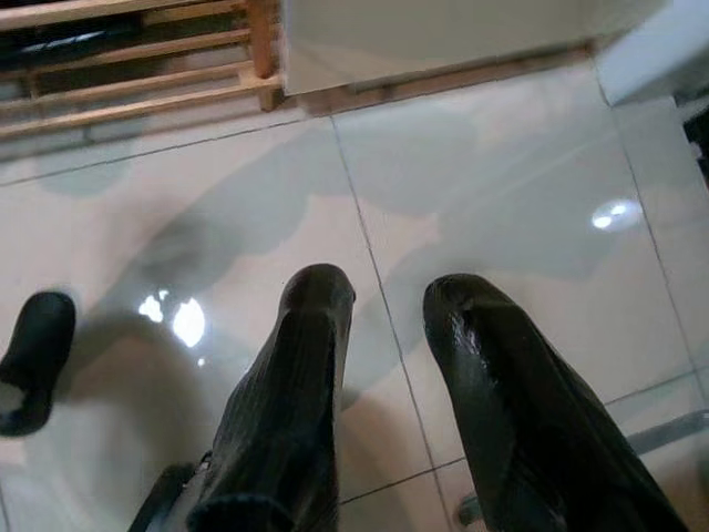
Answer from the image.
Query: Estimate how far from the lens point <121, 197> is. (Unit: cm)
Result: 64.8
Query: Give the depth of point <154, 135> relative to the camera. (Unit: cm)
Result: 66.2
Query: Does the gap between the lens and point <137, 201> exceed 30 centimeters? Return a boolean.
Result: true
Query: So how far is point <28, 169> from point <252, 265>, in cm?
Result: 34.4
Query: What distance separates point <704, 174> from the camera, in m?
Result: 0.814
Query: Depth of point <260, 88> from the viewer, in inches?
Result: 23.7
